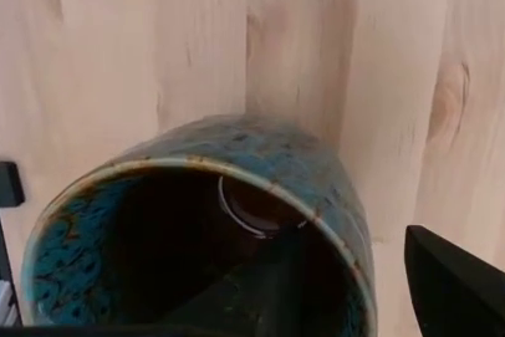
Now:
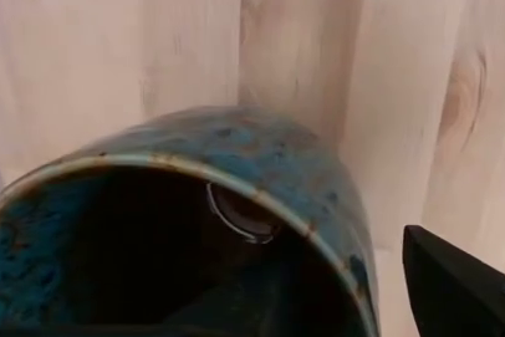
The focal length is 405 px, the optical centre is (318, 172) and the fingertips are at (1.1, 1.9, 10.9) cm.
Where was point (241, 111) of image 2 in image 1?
[250, 118]
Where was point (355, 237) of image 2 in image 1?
[353, 224]
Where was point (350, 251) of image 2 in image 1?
[349, 234]
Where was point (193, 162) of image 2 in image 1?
[220, 162]
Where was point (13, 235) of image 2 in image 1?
[68, 228]
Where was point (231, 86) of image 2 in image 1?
[239, 96]
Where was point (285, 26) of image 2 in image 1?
[287, 40]
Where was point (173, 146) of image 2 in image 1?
[202, 149]
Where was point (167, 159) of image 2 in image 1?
[199, 161]
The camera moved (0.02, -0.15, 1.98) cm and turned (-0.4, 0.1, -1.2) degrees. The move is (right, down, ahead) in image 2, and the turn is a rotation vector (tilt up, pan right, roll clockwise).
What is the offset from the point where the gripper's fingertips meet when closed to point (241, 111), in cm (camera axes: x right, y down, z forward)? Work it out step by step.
In image 1: (250, 118)
Lens distortion: small
With the camera's turn undone = (250, 118) rotated by (0.4, -0.1, 1.2) degrees = (250, 114)
Shift in x = 250 − 241 = 9 px, too small to triangulate
Depth by eye ≈ 17.7 cm
Right of the camera = (x − centre x) × depth ÷ focal length = (241 − 318) × 17.7 ÷ 405 = -3.4 cm
Down from the camera = (y − centre y) × depth ÷ focal length = (111 − 172) × 17.7 ÷ 405 = -2.7 cm
From the fingertips = (right, down, depth) − fingertips = (-3.4, -2.7, 17.7) − (1.1, 1.9, 10.9) = (-4.5, -4.6, 6.8) cm
If I closed now, would that point be between the fingertips? no
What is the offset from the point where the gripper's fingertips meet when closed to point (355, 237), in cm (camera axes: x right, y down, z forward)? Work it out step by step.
In image 1: (353, 224)
Lens distortion: small
With the camera's turn undone = (353, 224) rotated by (0.4, -0.1, 1.2) degrees = (351, 222)
Shift in y = 222 − 237 = -15 px
Pixels from centre = 222 − 172 = 50 px
Depth = (focal length × move down − pixels from centre × move ahead) ÷ shift = (405 × (-0.15) − 50 × 1.98) ÷ (-15) = (-60.75 − 99) ÷ (-15) = -159.75 ÷ (-15) = 10.7 cm
Right of the camera = (x − centre x) × depth ÷ focal length = (355 − 318) × 10.7 ÷ 405 = 1.0 cm
Down from the camera = (y − centre y) × depth ÷ focal length = (237 − 172) × 10.7 ÷ 405 = 1.7 cm
From the fingertips = (right, down, depth) − fingertips = (1.0, 1.7, 10.7) − (1.1, 1.9, 10.9) = (-0.1, -0.2, -0.2) cm
If I closed now, would that point be between the fingertips? yes
